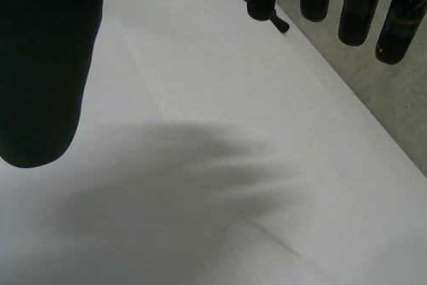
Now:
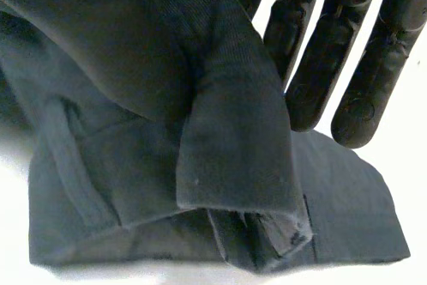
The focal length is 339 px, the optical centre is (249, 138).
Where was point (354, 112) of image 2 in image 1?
moved
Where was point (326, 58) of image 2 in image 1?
moved
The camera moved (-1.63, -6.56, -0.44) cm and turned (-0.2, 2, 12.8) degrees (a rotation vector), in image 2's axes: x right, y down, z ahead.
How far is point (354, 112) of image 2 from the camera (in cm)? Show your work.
Same point in image 1: it moved, so can't triangulate
Depth ~ 11.4 cm
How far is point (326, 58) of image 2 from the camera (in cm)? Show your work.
Same point in image 1: it moved, so can't triangulate
Depth ~ 12.2 cm
